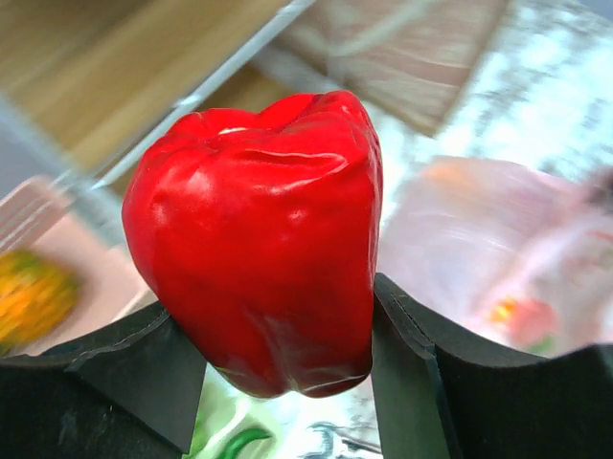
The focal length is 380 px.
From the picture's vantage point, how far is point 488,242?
1.707 ft

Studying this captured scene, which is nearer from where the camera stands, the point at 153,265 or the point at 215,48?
the point at 153,265

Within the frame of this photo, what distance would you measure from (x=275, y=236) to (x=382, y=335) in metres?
0.048

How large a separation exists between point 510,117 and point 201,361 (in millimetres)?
629

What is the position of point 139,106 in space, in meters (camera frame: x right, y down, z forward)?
(-0.130, -0.098, 0.285)

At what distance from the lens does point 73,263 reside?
19.45 inches

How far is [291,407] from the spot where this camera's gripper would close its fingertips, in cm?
35.6

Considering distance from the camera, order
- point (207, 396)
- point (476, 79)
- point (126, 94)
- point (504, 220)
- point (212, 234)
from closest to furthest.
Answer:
point (212, 234), point (126, 94), point (207, 396), point (504, 220), point (476, 79)

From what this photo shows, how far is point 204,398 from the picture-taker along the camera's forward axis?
448 mm

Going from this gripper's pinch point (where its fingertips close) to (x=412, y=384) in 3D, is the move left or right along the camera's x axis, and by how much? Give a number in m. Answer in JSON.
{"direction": "right", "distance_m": 0.029}

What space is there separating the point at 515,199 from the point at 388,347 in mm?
480

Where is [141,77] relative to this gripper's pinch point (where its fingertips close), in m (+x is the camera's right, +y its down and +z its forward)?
(-0.125, -0.142, 0.143)

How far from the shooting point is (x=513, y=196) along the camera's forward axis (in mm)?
502

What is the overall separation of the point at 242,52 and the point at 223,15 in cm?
3.6

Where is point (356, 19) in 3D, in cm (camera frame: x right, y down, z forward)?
(5.3, -23.9, 41.4)

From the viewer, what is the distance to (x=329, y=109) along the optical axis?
0.325 ft

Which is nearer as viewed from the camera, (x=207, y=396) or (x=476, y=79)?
(x=207, y=396)

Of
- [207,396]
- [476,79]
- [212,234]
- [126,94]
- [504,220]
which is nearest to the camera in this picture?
[212,234]

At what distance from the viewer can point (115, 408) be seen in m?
0.066

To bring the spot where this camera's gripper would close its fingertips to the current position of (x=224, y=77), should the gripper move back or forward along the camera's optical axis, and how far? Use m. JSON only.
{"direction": "forward", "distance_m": 0.162}

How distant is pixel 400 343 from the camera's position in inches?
3.52

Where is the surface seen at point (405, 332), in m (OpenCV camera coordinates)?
(0.023, 0.023, 0.087)

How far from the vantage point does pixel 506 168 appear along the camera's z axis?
51.1 cm

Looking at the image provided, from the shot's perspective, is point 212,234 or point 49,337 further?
point 49,337

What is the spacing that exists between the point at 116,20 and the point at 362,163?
0.325m

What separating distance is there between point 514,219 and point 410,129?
200 mm

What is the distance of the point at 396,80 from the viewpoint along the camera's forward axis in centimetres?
49.8
